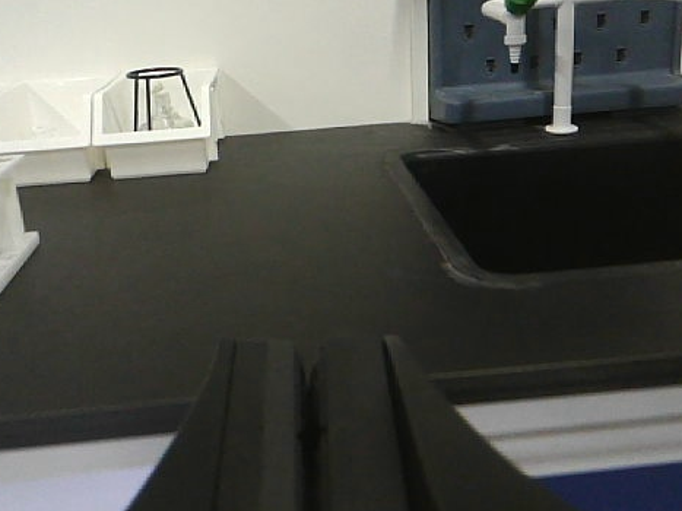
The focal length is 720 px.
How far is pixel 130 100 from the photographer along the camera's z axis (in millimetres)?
1044

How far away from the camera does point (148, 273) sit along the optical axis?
0.663 meters

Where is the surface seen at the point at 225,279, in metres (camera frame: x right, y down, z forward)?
(-0.103, 0.022, 0.644)

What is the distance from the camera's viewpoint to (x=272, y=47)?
3.719 feet

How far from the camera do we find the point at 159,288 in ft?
2.082

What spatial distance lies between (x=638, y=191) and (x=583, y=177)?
83 millimetres

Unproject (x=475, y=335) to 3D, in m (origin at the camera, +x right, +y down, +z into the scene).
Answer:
(0.097, 0.057, 0.536)

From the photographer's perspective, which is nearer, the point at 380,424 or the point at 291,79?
the point at 380,424

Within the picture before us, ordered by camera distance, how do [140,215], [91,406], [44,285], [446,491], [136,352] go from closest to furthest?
1. [446,491]
2. [91,406]
3. [136,352]
4. [44,285]
5. [140,215]

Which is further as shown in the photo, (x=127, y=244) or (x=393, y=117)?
(x=393, y=117)

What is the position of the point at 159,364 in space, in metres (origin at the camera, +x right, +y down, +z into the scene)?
(-0.129, 0.077, 0.517)

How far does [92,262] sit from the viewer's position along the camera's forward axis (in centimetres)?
69.5

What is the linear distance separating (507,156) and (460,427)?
94.0 centimetres

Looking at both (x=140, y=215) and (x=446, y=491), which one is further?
(x=140, y=215)

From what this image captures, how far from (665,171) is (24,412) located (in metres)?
0.885

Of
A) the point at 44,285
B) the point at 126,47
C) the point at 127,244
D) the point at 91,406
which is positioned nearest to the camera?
the point at 91,406

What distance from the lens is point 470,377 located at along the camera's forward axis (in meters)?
0.488

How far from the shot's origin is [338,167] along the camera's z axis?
37.72 inches

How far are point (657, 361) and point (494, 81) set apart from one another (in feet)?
2.441

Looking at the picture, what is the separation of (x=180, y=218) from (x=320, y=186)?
0.179 metres

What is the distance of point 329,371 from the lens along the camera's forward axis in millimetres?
111

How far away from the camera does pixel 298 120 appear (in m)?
1.183

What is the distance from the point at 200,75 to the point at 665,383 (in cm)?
84.4
